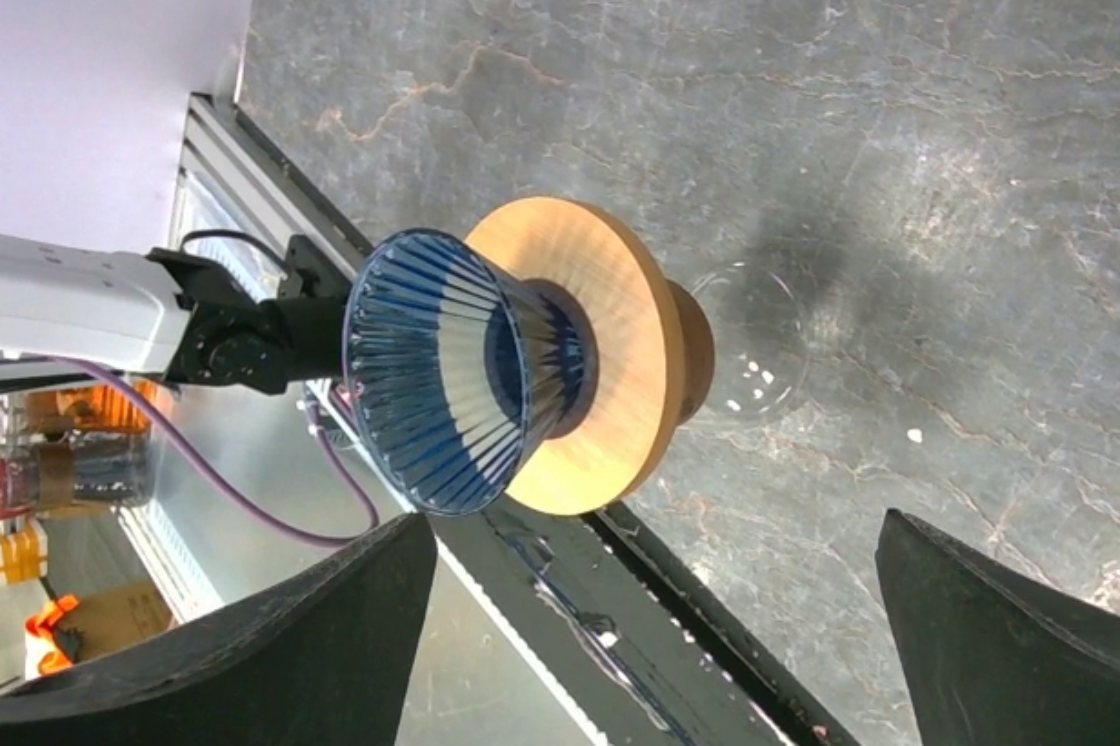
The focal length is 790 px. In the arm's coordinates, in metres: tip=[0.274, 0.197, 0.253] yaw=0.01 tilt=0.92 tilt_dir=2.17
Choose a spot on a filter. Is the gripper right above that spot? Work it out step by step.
Filter: pixel (466, 350)
Going straight down, the gripper lands at: (987, 403)
Offset right in the picture ≈ -0.161 m
Offset up in the picture ≈ 0.027 m
Picture right, in the arm's axes = (cos(yaw), sin(yaw)) = (cos(0.01), sin(0.01)) = (1.000, 0.010)
Picture up, in the arm's axes = (-sin(yaw), cos(yaw)) = (-0.010, 1.000)
Move = offset right · picture right + offset up · picture up = -0.161 · (1.000, 0.010) + 0.027 · (-0.010, 1.000) = (-0.161, 0.025) m
New position = tip + move = (0.274, 0.197) + (-0.161, 0.025) = (0.113, 0.222) m
Distance to move = √((-0.161)² + 0.025²) = 0.163 m
Lined up (within 0.02 m)? 0.163 ≥ 0.02, so no
